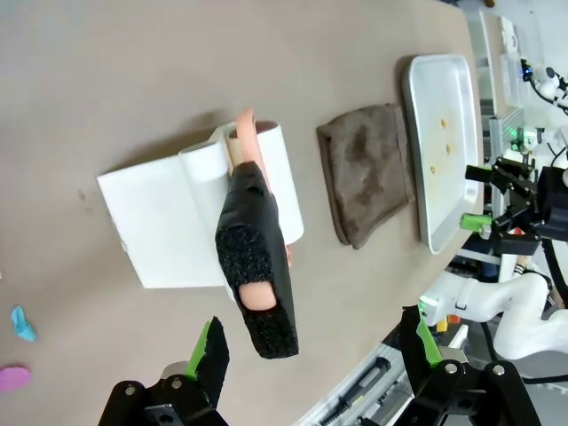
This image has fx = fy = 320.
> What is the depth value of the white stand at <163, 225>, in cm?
21.9
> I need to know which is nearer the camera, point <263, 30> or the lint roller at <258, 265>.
lint roller at <258, 265>
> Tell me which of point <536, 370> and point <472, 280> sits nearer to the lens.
point <472, 280>
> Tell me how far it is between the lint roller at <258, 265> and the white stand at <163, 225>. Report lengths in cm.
11.5
